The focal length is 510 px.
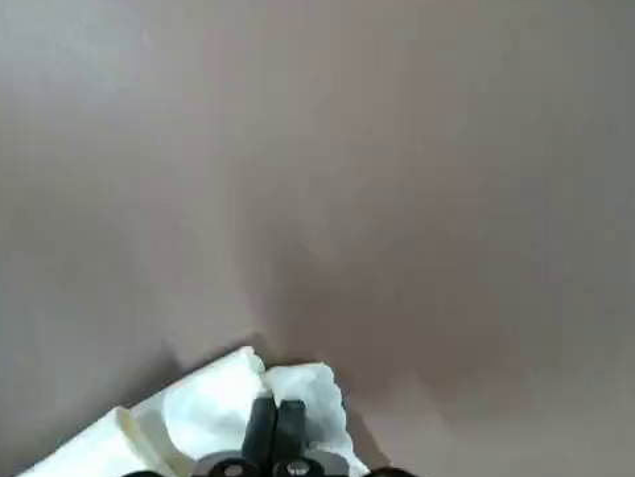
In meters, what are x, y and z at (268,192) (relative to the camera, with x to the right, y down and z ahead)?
(-0.016, -0.015, 0.163)

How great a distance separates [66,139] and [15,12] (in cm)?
5.2

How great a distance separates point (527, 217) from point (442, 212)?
0.077 feet

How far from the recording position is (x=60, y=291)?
180 millimetres

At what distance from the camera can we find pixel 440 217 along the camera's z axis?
0.152m

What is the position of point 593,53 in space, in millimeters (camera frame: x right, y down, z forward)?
(77, -52, 143)

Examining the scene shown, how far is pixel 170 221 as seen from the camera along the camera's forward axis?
171 millimetres

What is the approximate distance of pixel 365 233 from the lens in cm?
15.7

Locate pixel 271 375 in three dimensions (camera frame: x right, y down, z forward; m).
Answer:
(-0.014, 0.042, 0.157)

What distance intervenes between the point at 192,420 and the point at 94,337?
0.163ft

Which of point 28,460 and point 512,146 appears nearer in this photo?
point 512,146

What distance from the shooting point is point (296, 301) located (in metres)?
0.161

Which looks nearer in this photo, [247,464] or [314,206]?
[247,464]

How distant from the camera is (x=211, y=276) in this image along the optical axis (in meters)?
0.168

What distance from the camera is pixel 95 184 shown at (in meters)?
0.177

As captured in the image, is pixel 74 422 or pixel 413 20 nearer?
pixel 413 20

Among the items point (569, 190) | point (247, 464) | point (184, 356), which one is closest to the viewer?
point (247, 464)

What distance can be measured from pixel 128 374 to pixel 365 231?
95mm

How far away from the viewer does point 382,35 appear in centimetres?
15.5

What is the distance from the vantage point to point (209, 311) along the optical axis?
0.551 ft

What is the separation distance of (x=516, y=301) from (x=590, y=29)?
0.259 feet

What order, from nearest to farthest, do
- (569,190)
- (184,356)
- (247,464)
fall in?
(247,464)
(569,190)
(184,356)

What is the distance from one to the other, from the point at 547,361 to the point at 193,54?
0.476 feet
